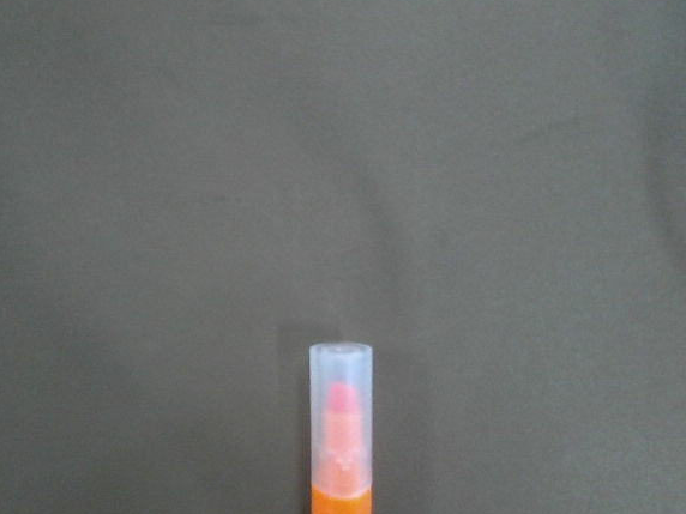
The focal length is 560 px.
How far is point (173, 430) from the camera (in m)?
0.151
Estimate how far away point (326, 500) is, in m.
0.137
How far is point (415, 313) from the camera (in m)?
0.149
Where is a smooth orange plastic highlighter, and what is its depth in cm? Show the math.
Location: (341, 366)
Endpoints: (312, 454), (371, 454)
Size in the image = 371 - 312 = 59 px
Real size: about 1.4 cm
Distance = focal length * real size / size in the image = 560 * 1.4 / 59 = 13.3 cm
